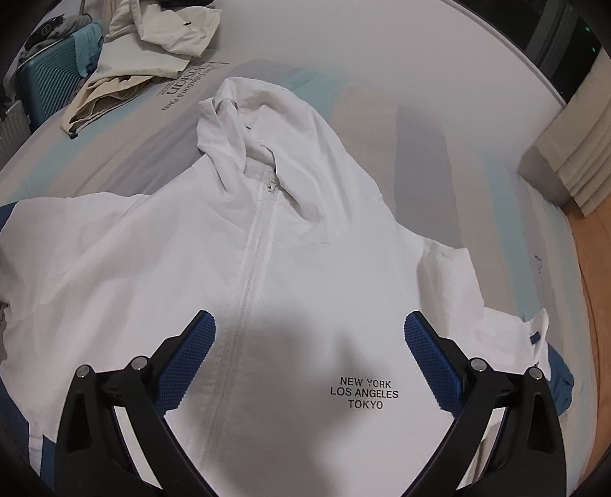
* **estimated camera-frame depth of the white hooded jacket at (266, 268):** 9.1 inches
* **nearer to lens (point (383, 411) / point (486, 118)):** point (383, 411)
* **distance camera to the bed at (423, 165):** 16.9 inches
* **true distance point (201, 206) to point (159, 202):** 2.0 inches
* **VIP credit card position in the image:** not visible
